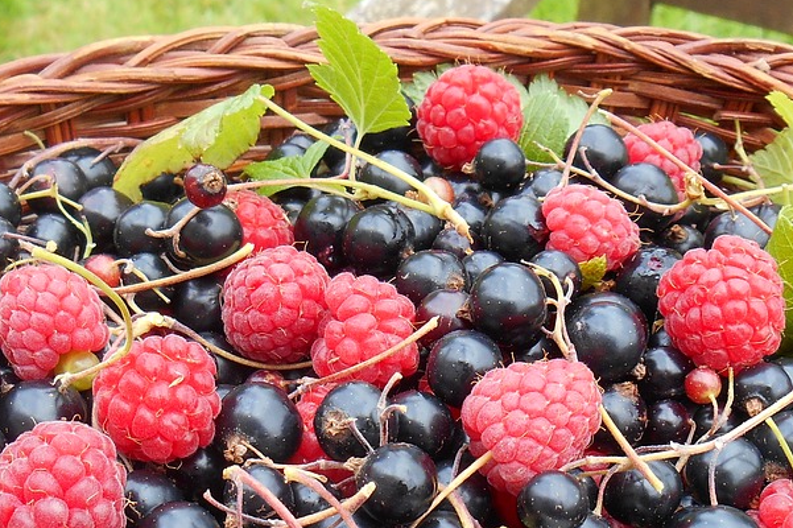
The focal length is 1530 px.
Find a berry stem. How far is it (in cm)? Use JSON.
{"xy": [376, 163], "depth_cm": 29.7}
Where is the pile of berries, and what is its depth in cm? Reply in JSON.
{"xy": [384, 421], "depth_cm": 26.2}
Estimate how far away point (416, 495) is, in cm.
24.7
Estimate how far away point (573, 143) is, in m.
0.312
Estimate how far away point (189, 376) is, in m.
0.261
